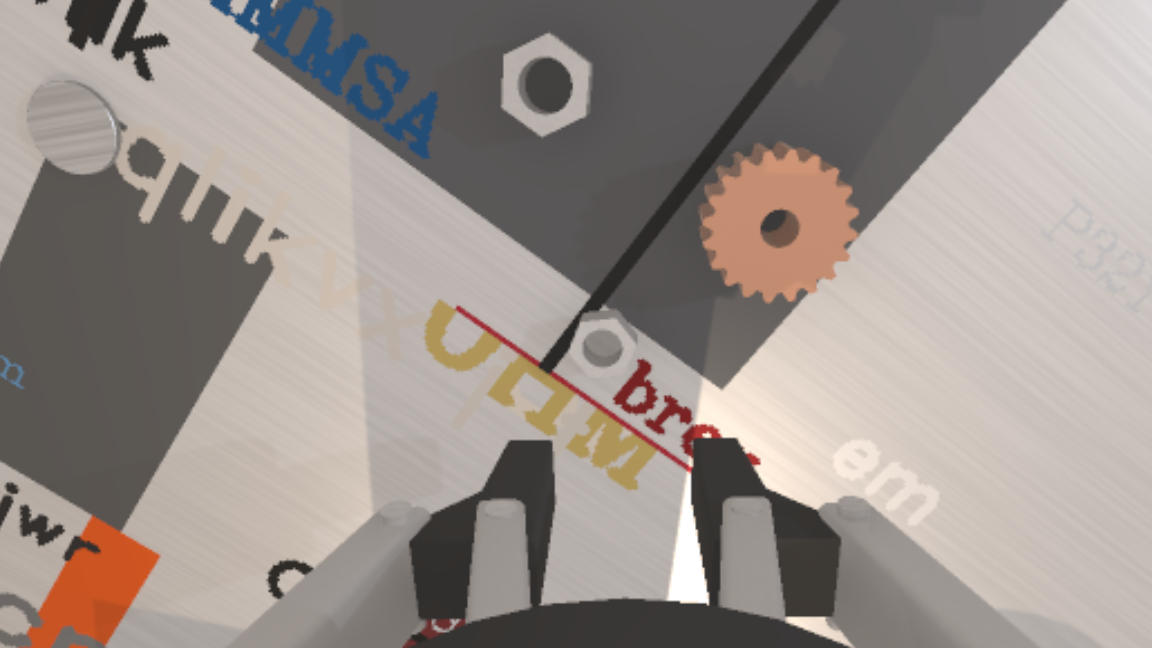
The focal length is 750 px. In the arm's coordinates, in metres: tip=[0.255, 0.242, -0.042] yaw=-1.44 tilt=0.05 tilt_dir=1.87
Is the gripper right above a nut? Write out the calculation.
Nut: at (602, 363)
Spot straight below the gripper: (629, 392)
Gap right in the image ~ -0.006 m
Gap up in the image ~ 0.009 m
Image right, in the arm's axes = (cos(yaw), sin(yaw)) = (cos(-1.44), sin(-1.44)) = (0.130, -0.991)
Image up, in the arm's axes = (-sin(yaw), cos(yaw)) = (0.991, 0.130)
Move = gap right * image right + gap up * image up = -0.006 * (0.130, -0.991) + 0.009 * (0.991, 0.130) = (0.008, 0.007) m
Goal = tip + move = (0.255, 0.242) + (0.008, 0.007) = (0.263, 0.249) m
Distance to move = sqrt(0.008**2 + 0.007**2) = 0.011 m
Lined up (within 0.02 m)? 0.011 < 0.02, so yes
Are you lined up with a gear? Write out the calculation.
Gear: at (788, 244)
Spot straight below the gripper: (629, 392)
Gap right in the image ~ 0.031 m
Gap up in the image ~ 0.036 m
Image right, in the arm's axes = (cos(yaw), sin(yaw)) = (cos(-1.44), sin(-1.44)) = (0.130, -0.991)
Image up, in the arm's axes = (-sin(yaw), cos(yaw)) = (0.991, 0.130)
Move = gap right * image right + gap up * image up = 0.031 * (0.130, -0.991) + 0.036 * (0.991, 0.130) = (0.040, -0.026) m
Goal = tip + move = (0.255, 0.242) + (0.040, -0.026) = (0.295, 0.216) m
Distance to move = sqrt(0.040**2 + (-0.026)**2) = 0.048 m
Lined up (within 0.02 m)? 0.048 >= 0.02, so no
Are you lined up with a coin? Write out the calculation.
Coin: at (74, 128)
Spot straight below the gripper: (629, 392)
Gap right in the image ~ -0.114 m
Gap up in the image ~ 0.059 m
Image right, in the arm's axes = (cos(yaw), sin(yaw)) = (cos(-1.44), sin(-1.44)) = (0.130, -0.991)
Image up, in the arm's axes = (-sin(yaw), cos(yaw)) = (0.991, 0.130)
Move = gap right * image right + gap up * image up = -0.114 * (0.130, -0.991) + 0.059 * (0.991, 0.130) = (0.044, 0.121) m
Goal = tip + move = (0.255, 0.242) + (0.044, 0.121) = (0.299, 0.363) m
Distance to move = sqrt(0.044**2 + 0.121**2) = 0.129 m
Lined up (within 0.02 m)? 0.129 >= 0.02, so no
